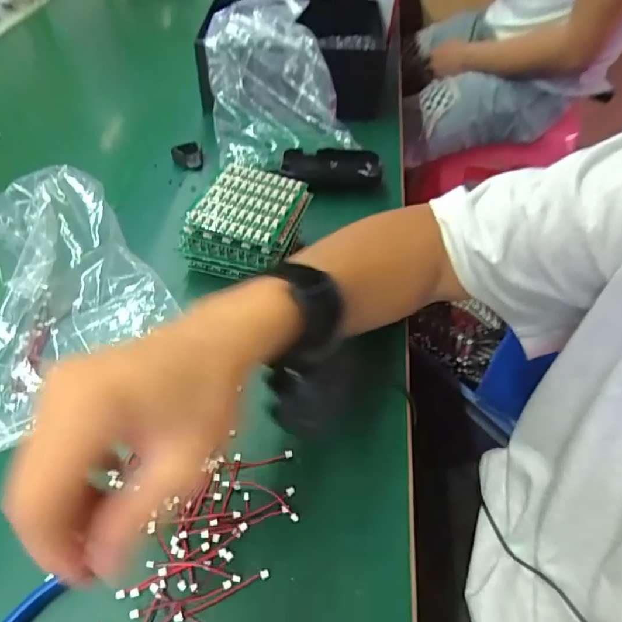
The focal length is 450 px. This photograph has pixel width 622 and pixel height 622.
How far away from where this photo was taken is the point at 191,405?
17.7cm

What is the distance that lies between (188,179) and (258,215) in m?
0.181

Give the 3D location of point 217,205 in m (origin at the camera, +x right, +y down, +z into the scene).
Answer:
(-0.082, -0.091, 0.394)

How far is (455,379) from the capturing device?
2.746ft

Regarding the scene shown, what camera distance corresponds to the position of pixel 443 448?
2.848 ft

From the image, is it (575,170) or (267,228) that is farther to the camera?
(267,228)

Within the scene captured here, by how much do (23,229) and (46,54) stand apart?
31.44 inches

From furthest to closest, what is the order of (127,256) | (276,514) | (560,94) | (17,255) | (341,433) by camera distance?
(560,94) → (127,256) → (17,255) → (341,433) → (276,514)

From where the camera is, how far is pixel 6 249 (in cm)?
36.2

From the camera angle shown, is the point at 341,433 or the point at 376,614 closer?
the point at 376,614

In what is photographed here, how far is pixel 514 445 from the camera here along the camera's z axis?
0.390 m

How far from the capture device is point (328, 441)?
31.3 centimetres

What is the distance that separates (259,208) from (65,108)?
82.7cm

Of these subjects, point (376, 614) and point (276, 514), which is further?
point (276, 514)

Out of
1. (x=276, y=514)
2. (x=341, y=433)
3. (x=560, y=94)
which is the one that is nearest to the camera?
(x=276, y=514)

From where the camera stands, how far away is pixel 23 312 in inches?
13.40

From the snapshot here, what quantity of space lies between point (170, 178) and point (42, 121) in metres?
0.622

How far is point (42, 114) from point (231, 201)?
2.622 ft

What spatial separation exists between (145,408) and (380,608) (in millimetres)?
195

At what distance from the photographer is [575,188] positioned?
27.6 cm

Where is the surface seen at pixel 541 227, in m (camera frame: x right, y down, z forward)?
(0.137, -0.050, 0.285)

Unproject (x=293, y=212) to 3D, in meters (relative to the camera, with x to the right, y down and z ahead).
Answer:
(-0.016, -0.086, 0.404)

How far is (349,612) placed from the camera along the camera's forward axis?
26.0 centimetres
